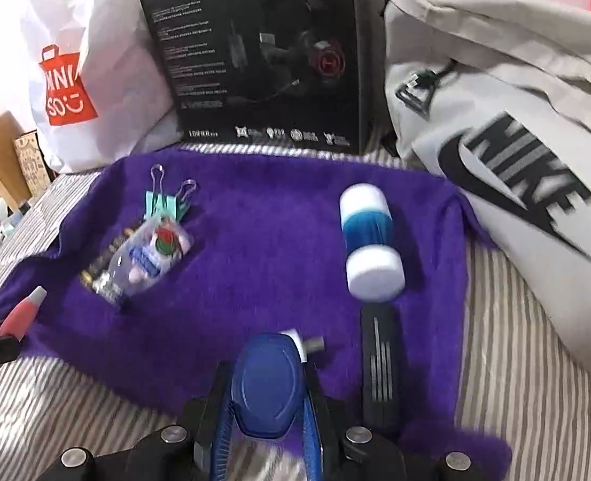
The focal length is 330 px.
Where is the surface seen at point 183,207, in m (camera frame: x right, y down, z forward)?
(-0.098, -0.031, 0.279)

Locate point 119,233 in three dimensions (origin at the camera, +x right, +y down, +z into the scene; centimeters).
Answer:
(-16.5, -1.1, 28.0)

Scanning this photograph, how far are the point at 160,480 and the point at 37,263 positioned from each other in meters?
0.264

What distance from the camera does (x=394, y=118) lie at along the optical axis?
0.930 feet

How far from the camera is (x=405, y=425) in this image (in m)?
0.143

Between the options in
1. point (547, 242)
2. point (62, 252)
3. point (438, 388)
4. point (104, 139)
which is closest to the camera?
point (438, 388)

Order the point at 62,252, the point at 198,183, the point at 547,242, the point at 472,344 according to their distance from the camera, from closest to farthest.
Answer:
the point at 547,242 → the point at 472,344 → the point at 62,252 → the point at 198,183

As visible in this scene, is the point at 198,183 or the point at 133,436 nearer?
the point at 133,436

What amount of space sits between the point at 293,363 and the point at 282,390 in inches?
0.42

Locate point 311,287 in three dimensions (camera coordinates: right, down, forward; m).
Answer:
(0.011, 0.031, 0.219)

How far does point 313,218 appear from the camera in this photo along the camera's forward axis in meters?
0.262

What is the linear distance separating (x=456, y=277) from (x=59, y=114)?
42.0cm

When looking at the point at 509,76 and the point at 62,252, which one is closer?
the point at 509,76

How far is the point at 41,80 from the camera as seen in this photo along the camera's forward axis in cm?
27.8

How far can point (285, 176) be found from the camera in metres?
0.274

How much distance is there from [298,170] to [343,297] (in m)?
0.115

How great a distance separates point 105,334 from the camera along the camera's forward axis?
0.207m

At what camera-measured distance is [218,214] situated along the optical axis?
0.279 meters

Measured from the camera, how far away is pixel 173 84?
0.322m

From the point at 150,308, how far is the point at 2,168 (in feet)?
2.607

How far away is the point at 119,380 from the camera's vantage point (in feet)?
0.576

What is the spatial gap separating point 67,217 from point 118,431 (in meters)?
0.207

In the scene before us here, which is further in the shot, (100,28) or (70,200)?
(70,200)
